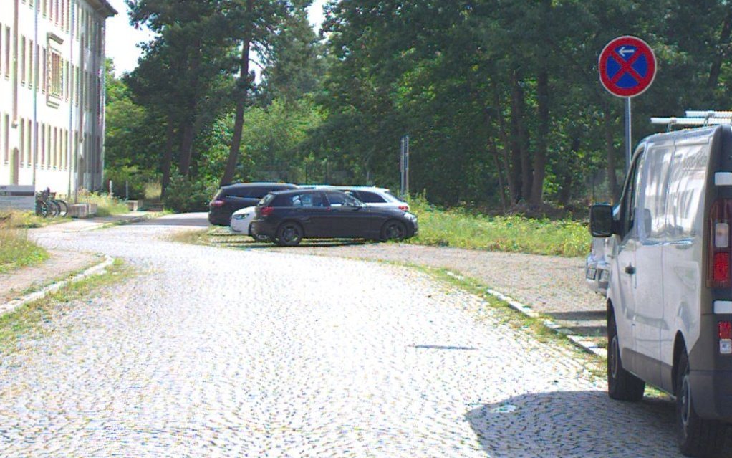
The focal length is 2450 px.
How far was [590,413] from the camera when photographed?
16058 mm

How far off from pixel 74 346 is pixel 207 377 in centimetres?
331

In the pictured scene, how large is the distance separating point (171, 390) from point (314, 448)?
3.50 metres

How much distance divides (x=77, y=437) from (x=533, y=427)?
2.84 meters

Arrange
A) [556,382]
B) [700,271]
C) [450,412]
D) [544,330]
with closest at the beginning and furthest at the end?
[700,271]
[450,412]
[556,382]
[544,330]

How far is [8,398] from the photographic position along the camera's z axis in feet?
53.1

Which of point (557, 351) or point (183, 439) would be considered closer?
point (183, 439)

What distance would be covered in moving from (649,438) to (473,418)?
3.98 feet

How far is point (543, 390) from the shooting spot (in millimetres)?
17532

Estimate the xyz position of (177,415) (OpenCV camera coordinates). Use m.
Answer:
(-1.16, 1.14, 15.11)

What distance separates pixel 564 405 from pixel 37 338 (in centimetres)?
745

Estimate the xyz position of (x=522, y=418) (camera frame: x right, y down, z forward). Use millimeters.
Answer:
(970, 1170, 15222)

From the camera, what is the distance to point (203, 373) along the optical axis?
1821 cm

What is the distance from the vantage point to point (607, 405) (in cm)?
1665

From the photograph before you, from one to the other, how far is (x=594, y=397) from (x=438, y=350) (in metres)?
4.06

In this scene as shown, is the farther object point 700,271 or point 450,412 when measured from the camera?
point 450,412

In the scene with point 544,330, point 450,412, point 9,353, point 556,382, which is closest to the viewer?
point 450,412

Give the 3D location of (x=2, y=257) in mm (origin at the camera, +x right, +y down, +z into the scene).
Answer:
(-5533, 430, 37272)

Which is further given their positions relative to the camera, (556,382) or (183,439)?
(556,382)

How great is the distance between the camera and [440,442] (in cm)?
1372

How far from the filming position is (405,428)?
14511 millimetres

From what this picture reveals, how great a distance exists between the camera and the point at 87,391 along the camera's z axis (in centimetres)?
1690

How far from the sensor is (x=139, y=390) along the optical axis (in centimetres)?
1684
